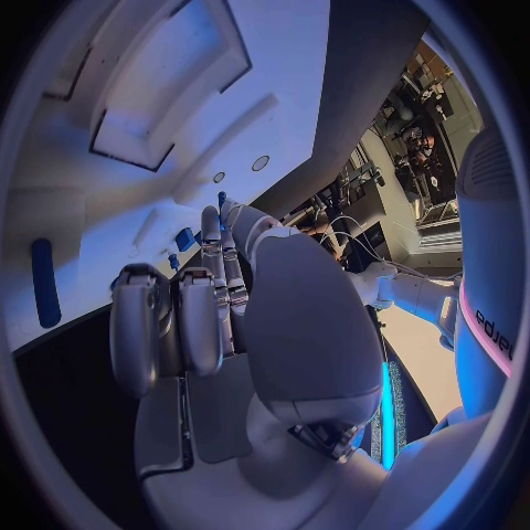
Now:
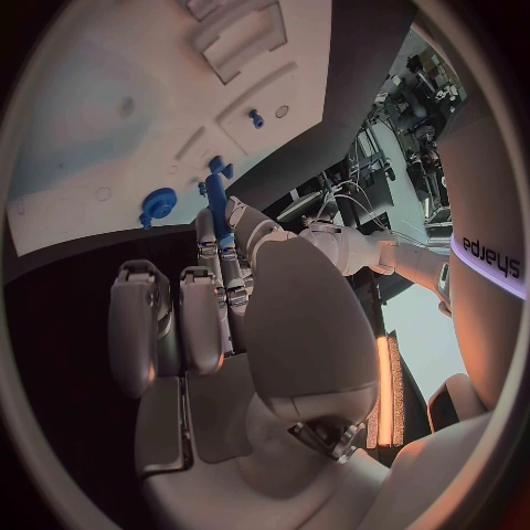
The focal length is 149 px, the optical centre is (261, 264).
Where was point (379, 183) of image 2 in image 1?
[370, 194]
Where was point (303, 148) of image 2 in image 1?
[290, 185]
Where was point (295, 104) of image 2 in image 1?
[277, 149]
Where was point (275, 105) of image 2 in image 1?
[250, 159]
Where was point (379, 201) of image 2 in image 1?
[371, 211]
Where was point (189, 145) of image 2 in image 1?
[145, 231]
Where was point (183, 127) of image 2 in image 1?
[129, 220]
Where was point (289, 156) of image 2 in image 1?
[276, 196]
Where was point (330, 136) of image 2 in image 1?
[321, 166]
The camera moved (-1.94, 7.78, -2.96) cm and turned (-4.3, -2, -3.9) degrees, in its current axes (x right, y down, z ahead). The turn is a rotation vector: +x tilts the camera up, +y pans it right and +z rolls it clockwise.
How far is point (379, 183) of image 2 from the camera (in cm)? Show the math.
In image 1: (370, 194)
Lens distortion: too large to triangulate
Depth ≈ 110.0 cm
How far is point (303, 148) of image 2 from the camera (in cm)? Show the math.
In image 1: (290, 185)
Lens distortion: too large to triangulate
Depth ≈ 32.5 cm
